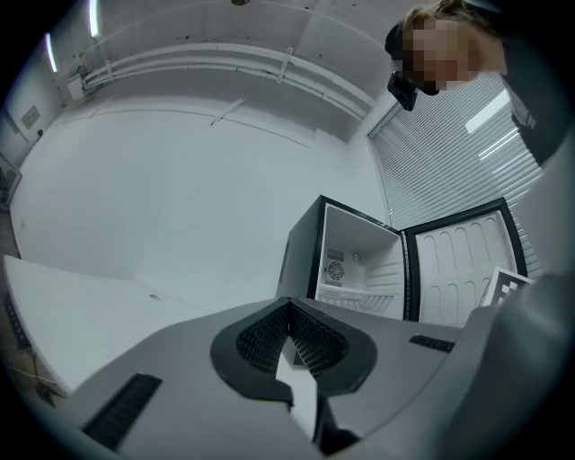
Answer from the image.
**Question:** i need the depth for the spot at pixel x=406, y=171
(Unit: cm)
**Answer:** The spot at pixel x=406, y=171 sits about 62.5cm away.

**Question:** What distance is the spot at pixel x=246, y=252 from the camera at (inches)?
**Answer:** Close to 26.0in.

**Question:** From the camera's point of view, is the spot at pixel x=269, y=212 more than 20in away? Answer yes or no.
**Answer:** Yes.

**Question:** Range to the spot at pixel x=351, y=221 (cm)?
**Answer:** The camera is 44.3cm from the spot at pixel x=351, y=221.

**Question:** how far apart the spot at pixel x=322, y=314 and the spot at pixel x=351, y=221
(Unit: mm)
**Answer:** 428mm

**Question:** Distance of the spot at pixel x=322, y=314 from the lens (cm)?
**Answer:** Approximately 7.5cm.

